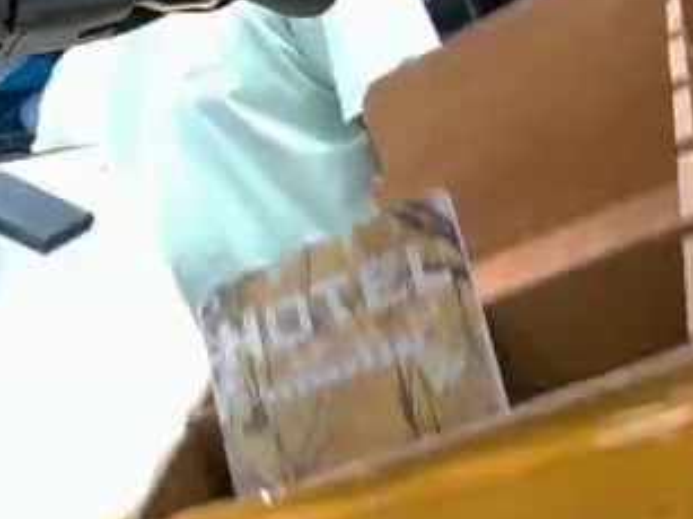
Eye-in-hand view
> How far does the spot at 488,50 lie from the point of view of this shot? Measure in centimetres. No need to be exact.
27
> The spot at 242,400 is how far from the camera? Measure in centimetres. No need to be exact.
17
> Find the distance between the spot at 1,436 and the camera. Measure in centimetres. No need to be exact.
59
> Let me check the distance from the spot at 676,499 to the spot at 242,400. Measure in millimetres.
82
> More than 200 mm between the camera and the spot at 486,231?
Yes.
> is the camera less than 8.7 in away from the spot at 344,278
Yes.
